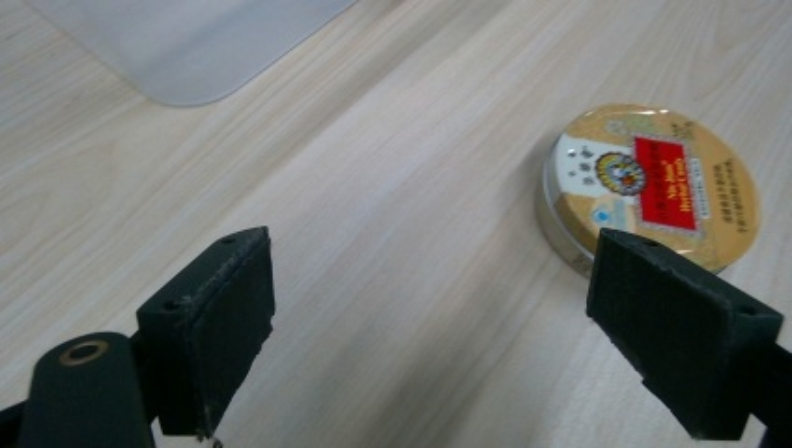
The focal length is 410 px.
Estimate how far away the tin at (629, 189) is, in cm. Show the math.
True size ≈ 7.2 cm
Endpoints: (540, 192), (753, 185)
Apparent size = √((753 − 540)² + (192 − 185)²) = 213 px
Depth = focal length × true size ÷ apparent size = 410 × 7.2 ÷ 213 = 13.9 cm
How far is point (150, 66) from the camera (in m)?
0.189
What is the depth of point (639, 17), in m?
0.214
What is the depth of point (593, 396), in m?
0.132
